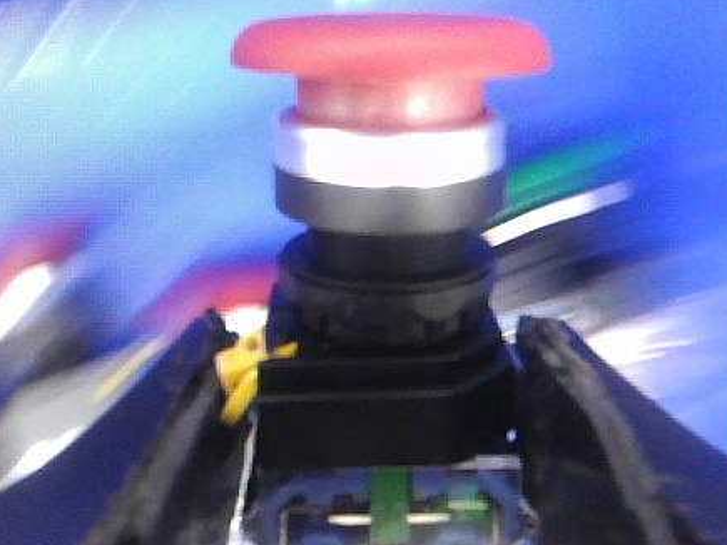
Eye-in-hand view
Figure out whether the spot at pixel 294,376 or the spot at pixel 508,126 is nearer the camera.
spot at pixel 294,376

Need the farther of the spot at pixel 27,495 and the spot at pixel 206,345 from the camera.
spot at pixel 206,345

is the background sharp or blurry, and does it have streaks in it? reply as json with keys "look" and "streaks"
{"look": "blurry", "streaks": true}

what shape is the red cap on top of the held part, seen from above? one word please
round

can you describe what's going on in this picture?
a gripper with dark, worn-looking fingers is holding a push button switch that has a red mushroom-style top and a black body. behind it there's a blurry blue background with more red, green, black and white shapes, which look like other parts.

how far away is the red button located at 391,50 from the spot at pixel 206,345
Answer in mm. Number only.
43

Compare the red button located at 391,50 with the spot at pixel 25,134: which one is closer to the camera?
red button located at 391,50

